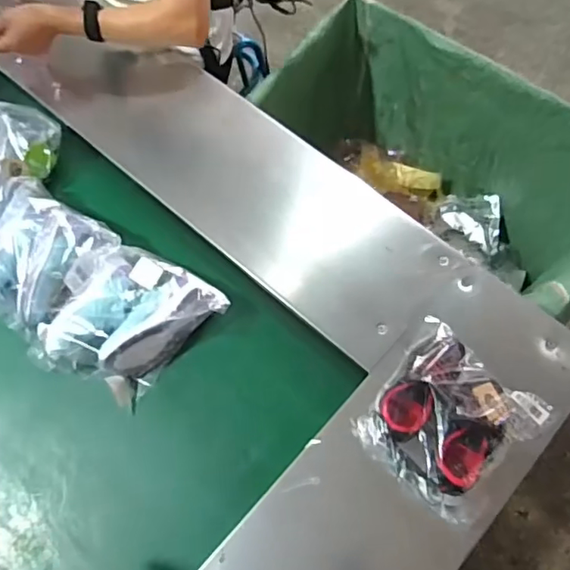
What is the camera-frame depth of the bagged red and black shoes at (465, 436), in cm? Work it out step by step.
Edge pixels: (537, 395), (440, 516)
Physical size across the view ~ 20.3 cm
Size in the image = sqrt((537 - 440)**2 + (516 - 395)**2) = 155 px
Focal length ~ 560 px
Depth = focal length * physical size / size in the image = 560 * 20.3 / 155 = 73.3 cm
